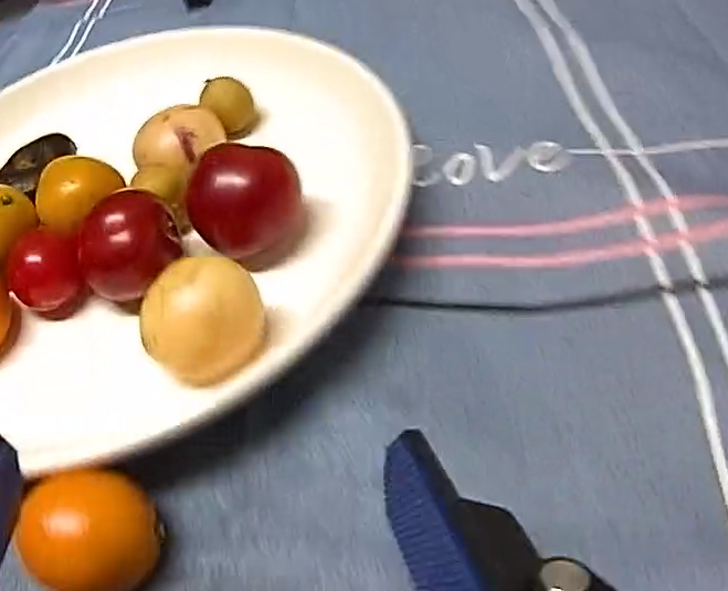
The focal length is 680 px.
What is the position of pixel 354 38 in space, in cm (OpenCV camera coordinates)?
(-0.1, -14.1, 35.7)

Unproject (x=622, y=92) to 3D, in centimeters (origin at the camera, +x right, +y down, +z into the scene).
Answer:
(12.2, -8.9, 28.6)

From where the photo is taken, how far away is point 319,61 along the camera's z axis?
291 mm

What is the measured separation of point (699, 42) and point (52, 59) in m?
0.414

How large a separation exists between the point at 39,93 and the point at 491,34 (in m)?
0.243

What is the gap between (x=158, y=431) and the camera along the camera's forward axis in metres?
0.168

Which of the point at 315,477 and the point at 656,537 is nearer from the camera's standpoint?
the point at 656,537

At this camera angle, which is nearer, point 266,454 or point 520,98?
point 266,454

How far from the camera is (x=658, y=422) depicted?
0.188 metres

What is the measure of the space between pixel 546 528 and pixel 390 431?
55 mm

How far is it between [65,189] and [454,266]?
0.149 m

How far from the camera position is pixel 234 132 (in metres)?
0.294

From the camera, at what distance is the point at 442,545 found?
9.4 cm

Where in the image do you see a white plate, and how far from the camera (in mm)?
[51, 413], 209 mm

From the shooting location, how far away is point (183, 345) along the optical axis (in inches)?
7.52

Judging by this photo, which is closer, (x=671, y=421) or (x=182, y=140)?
(x=671, y=421)

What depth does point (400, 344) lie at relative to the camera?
220 mm

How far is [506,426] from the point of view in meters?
0.195
